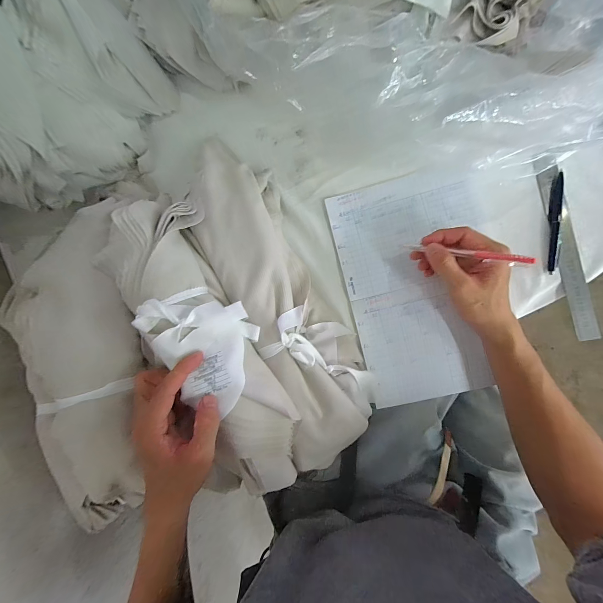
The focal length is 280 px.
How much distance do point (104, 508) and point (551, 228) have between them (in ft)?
2.199

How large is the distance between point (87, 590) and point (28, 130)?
2.085 ft

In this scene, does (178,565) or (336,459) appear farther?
(336,459)

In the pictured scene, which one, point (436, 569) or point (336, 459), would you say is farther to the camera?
point (336, 459)

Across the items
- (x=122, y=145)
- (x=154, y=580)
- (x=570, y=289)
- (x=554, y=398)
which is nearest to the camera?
(x=154, y=580)

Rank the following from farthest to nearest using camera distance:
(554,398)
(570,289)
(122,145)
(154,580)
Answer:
1. (122,145)
2. (570,289)
3. (554,398)
4. (154,580)

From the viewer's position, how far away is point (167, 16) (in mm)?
376

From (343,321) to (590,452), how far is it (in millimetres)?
294

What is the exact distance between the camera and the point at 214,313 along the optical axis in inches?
11.10

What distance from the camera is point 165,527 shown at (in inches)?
10.74

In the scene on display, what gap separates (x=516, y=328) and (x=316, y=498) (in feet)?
1.130

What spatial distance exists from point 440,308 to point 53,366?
44.4 cm

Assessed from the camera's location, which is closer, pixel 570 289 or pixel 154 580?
pixel 154 580

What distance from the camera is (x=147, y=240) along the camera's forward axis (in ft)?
1.005

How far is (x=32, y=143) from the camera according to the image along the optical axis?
34.2cm

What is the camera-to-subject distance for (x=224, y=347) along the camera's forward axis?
28.4 centimetres

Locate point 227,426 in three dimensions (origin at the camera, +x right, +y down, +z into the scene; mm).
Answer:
(-77, 129, 286)

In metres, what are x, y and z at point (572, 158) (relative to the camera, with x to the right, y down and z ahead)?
(0.356, -0.188, 0.363)

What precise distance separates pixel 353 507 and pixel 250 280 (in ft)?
1.082

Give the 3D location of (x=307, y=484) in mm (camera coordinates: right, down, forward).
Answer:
(8, 265, 400)

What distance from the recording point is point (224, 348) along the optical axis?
0.284 m

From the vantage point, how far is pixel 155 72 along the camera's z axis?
41.4 cm

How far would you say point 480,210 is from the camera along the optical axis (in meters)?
0.377
